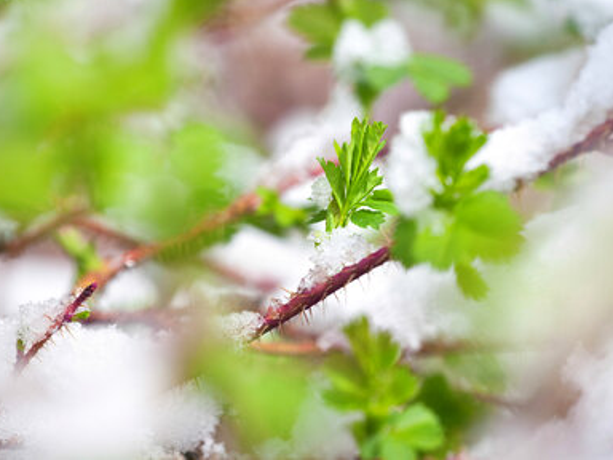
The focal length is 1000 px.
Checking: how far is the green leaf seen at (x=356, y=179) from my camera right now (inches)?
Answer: ~7.2 in
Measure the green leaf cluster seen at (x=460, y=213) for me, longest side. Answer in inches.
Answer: ~1.6 in
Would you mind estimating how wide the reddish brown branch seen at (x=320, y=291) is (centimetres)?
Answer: ~0.3 cm
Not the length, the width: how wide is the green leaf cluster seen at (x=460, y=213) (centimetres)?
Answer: ~2.6 cm
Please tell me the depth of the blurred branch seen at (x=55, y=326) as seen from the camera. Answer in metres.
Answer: ~0.195 m
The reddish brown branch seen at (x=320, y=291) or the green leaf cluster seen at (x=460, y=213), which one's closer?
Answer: the reddish brown branch
